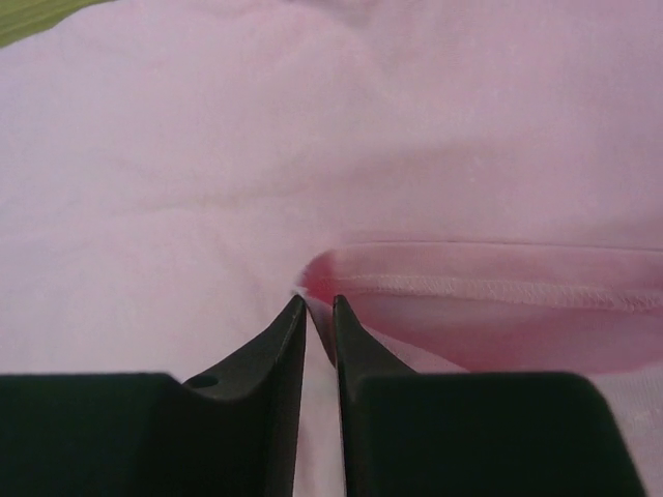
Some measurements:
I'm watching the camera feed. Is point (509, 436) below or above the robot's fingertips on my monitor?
In the camera image, point (509, 436) is below the robot's fingertips.
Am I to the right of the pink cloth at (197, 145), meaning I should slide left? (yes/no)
Yes
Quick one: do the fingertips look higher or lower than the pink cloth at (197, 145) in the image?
The fingertips are lower in the image.
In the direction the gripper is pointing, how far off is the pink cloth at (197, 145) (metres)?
Something like 0.080 metres.
